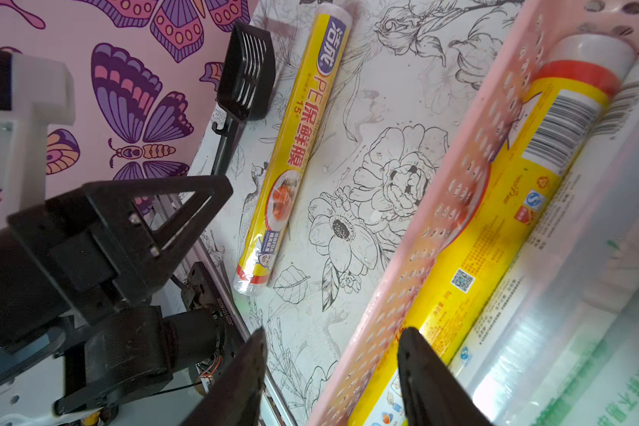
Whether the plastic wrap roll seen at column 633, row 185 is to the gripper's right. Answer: yes
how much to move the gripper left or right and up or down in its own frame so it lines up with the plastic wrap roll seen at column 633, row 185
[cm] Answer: right 13.8 centimetres and up 4.0 centimetres
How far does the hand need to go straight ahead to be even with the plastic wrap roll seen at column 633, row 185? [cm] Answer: 4.7 centimetres
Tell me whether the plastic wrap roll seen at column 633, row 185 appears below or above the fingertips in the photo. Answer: above
